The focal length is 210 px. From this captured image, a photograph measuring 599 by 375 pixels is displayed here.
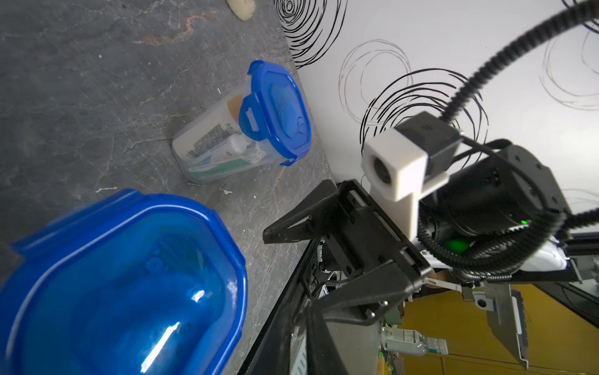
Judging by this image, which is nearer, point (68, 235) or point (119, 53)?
point (68, 235)

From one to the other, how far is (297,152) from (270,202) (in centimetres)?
19.8

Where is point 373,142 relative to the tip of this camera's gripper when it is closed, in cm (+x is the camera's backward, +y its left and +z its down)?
(-3.4, -4.7, -7.8)

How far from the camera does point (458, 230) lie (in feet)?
0.63

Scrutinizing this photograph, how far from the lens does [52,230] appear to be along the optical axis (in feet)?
0.21

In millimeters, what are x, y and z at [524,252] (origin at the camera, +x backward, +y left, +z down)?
(-121, -133, 34)

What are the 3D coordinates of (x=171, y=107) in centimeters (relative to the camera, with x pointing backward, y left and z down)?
(-25.5, 15.4, -9.4)

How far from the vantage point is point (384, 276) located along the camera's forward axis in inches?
5.70

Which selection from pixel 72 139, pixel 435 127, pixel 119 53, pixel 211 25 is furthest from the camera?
pixel 211 25

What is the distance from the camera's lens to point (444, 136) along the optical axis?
11.9cm

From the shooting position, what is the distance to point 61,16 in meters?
0.18

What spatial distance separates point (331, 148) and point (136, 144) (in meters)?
0.56

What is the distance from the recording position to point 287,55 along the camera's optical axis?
1.814 ft

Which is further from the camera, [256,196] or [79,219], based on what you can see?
[256,196]

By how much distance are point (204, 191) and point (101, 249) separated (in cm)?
21.0

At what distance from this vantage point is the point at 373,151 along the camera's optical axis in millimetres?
127

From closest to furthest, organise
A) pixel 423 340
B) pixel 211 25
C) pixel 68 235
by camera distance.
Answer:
pixel 68 235 < pixel 211 25 < pixel 423 340

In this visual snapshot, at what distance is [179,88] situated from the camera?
269 millimetres

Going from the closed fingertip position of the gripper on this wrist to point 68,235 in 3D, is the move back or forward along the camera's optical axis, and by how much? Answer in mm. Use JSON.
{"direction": "back", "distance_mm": 30}

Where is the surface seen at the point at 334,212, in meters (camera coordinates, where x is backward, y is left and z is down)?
(-0.214, -0.038, 0.021)

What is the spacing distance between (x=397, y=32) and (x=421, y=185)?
1.826 feet

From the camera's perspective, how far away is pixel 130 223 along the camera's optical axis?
78 millimetres

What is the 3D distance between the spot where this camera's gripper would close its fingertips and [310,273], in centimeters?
34.9

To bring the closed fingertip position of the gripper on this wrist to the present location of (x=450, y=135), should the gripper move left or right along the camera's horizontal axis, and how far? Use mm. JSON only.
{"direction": "right", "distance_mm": 86}

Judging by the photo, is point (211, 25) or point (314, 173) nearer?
point (211, 25)

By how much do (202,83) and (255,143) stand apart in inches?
7.28

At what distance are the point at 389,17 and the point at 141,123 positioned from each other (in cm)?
58.8
